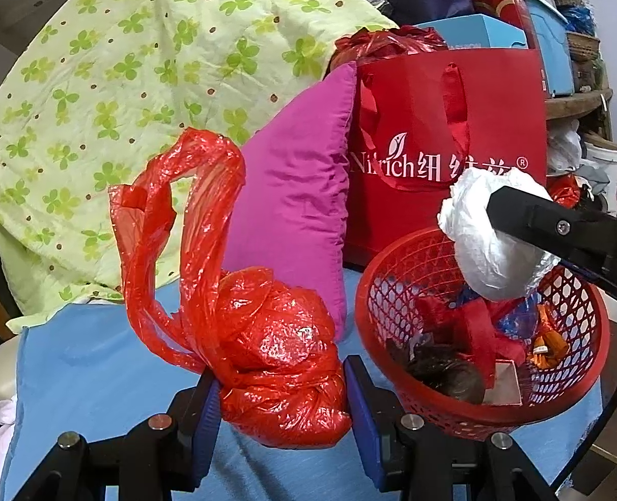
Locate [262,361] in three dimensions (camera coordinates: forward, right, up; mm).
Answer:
(91, -14, -34)

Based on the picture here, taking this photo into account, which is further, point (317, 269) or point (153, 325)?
point (317, 269)

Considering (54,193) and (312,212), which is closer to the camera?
(312,212)

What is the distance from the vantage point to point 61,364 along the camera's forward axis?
0.496 meters

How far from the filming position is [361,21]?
55.2cm

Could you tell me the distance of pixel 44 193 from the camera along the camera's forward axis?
75.0 cm

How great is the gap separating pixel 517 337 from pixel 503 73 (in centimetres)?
27.7

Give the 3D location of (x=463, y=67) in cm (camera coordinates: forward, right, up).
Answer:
(28.5, 18.2, 21.5)

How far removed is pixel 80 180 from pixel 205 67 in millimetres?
548

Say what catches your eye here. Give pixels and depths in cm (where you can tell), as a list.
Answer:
- red basket (583,387)
- blue sheet (89,371): 48.9 cm

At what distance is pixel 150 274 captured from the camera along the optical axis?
0.093 m

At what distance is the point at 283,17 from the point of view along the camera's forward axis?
56.9 centimetres

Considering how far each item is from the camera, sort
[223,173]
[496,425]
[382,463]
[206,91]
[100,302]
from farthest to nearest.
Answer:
1. [206,91]
2. [100,302]
3. [496,425]
4. [223,173]
5. [382,463]

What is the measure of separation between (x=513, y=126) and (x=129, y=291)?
376 millimetres

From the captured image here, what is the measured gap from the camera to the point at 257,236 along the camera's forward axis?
44.2cm

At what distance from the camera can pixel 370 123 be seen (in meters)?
0.411

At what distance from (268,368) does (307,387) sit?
0.014 metres

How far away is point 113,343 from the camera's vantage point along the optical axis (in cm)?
54.9
